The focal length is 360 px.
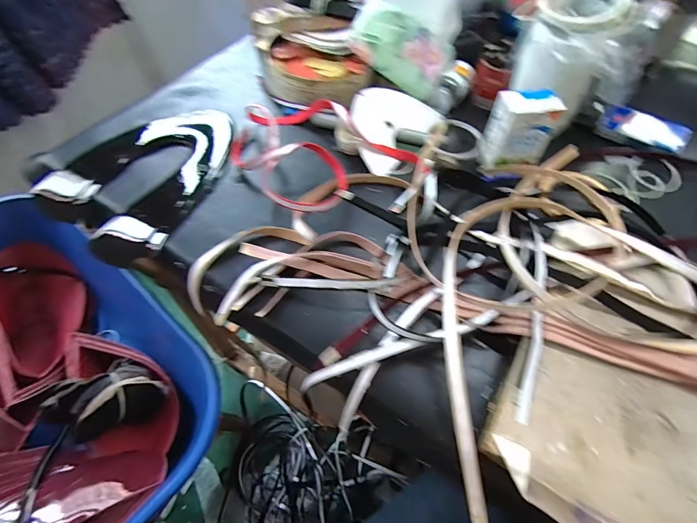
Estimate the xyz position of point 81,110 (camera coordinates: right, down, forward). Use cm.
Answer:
(-82.1, -46.4, 109.7)

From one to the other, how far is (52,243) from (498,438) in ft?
2.392

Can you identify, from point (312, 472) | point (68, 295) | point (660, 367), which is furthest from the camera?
point (312, 472)

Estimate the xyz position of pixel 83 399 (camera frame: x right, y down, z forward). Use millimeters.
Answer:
(-343, 179, 463)

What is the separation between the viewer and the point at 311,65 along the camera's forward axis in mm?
561

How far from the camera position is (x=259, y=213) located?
48.7 centimetres

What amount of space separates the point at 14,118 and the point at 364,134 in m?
1.077

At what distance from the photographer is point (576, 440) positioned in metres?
0.306

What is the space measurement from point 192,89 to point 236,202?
0.284 metres

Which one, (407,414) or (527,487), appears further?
(407,414)

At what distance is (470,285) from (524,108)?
221 millimetres

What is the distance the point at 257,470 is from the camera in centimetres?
90.2

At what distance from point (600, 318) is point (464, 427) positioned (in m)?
0.181

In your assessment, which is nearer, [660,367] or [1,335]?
[660,367]

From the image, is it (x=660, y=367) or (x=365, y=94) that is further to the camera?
(x=365, y=94)

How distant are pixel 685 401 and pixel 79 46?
151.8cm

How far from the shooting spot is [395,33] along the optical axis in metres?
0.510

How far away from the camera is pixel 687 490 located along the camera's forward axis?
288 millimetres

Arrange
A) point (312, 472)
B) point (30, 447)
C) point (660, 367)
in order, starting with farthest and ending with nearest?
1. point (312, 472)
2. point (30, 447)
3. point (660, 367)

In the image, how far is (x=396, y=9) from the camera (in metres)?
0.490

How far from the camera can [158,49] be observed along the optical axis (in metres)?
1.214

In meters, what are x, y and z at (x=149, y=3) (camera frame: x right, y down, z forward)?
(-0.622, -0.808, 1.118)

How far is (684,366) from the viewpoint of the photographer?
33.1cm
